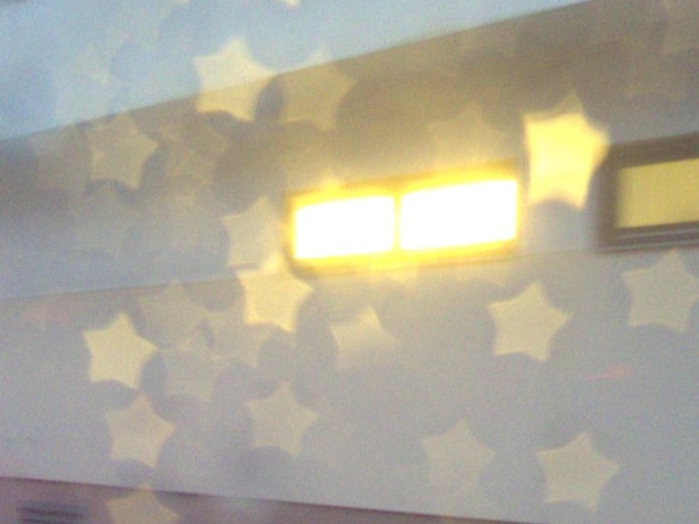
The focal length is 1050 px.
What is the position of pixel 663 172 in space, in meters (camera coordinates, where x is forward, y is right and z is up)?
(7.71, 2.15, 0.58)

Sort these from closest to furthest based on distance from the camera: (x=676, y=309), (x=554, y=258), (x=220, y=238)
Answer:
(x=676, y=309)
(x=554, y=258)
(x=220, y=238)

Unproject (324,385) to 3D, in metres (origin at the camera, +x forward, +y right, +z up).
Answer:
(8.39, -0.20, -0.96)

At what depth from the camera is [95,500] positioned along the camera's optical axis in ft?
32.0

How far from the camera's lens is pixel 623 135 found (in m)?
7.39

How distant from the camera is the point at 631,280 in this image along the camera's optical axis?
7.22 m

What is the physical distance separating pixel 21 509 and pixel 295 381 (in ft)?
11.9

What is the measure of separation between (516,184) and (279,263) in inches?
83.6

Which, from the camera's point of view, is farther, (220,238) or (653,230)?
(220,238)

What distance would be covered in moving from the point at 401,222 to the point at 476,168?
0.71 metres

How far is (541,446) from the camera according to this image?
7.35 meters

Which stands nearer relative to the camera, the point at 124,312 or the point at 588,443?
the point at 588,443

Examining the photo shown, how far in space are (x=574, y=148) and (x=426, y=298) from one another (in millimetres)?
1464

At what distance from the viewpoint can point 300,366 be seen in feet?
28.1

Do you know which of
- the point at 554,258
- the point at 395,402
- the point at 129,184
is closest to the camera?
the point at 554,258

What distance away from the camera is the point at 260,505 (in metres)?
8.62

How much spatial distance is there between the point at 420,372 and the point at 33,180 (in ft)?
16.4

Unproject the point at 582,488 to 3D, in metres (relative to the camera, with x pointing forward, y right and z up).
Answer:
(7.18, 1.56, -1.49)

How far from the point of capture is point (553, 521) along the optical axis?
7233mm

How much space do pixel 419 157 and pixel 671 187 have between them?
6.04 ft

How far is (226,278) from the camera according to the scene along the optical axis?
9106 mm

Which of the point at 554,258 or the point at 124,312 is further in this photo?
the point at 124,312

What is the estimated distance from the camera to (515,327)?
7.59 m
